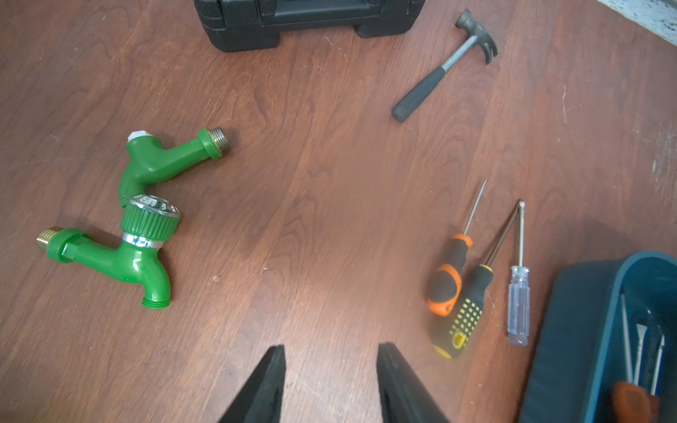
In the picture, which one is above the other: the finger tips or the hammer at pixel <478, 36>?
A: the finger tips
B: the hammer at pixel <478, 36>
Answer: B
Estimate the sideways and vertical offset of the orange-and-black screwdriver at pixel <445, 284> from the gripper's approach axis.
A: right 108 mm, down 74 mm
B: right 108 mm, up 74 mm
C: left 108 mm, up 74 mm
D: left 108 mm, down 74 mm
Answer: A
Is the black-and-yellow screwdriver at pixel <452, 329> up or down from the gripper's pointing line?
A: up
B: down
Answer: B
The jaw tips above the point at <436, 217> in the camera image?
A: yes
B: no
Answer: B
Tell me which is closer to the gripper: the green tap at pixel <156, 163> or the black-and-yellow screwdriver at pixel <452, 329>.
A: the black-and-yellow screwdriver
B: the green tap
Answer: A
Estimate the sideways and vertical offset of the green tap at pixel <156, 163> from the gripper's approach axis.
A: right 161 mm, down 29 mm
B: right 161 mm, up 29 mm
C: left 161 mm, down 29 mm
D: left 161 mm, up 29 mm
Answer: D
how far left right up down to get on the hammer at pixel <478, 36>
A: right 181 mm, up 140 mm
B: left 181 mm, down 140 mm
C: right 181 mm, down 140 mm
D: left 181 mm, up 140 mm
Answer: A
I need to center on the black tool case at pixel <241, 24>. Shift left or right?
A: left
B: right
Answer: A
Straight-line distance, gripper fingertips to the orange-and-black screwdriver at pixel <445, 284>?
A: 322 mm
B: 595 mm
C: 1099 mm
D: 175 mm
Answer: D
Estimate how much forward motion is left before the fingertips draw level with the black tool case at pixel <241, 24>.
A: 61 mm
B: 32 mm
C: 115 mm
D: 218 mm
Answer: D
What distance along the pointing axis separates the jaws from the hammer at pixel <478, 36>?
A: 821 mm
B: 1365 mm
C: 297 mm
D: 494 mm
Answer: C
